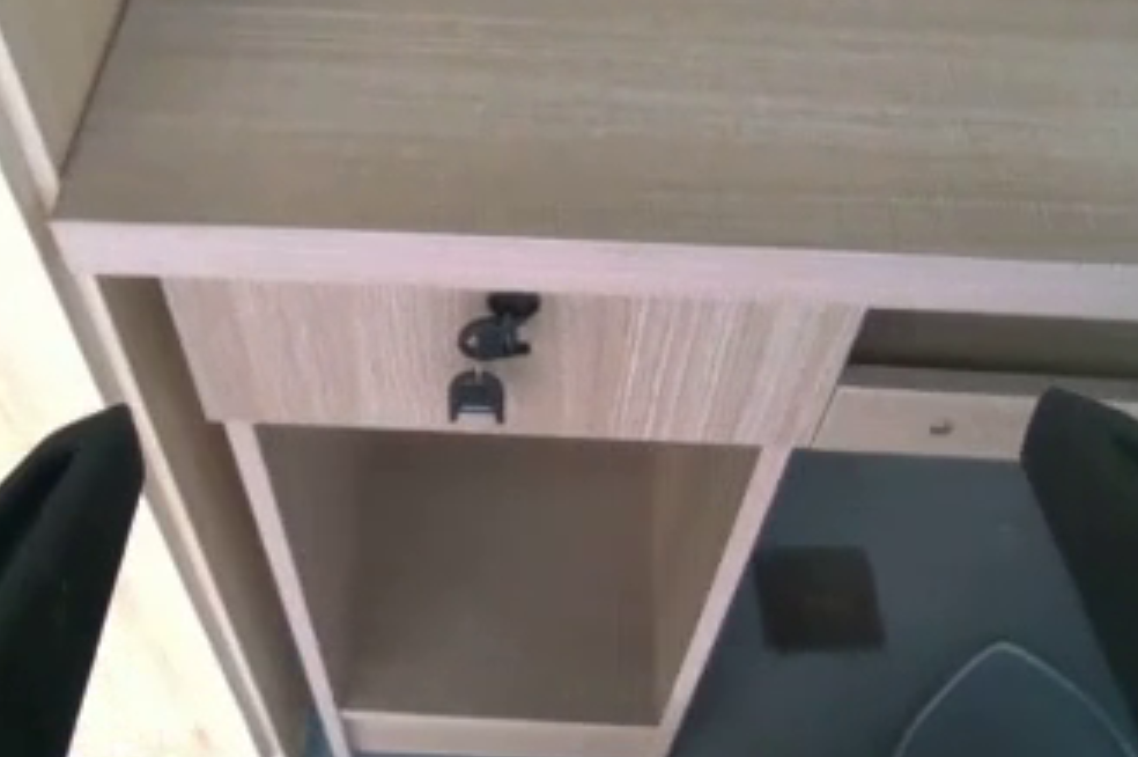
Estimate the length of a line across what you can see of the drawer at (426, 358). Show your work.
Physical size ≈ 28.2 cm
Endpoints: (186, 348), (834, 376)
Apparent size = √((834 - 186)² + (376 - 348)²) = 649 px
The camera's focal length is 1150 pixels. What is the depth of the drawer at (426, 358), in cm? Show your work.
Distance from the camera = focal length · physical size / apparent size = 1150 · 28.2 / 649 = 50.0 cm
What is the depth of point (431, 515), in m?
1.023
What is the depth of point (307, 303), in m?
0.468
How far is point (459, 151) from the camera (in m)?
0.439
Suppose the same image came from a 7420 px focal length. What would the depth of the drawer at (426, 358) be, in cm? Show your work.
Distance from the camera = focal length · physical size / apparent size = 7420 · 28.2 / 649 = 322.4 cm
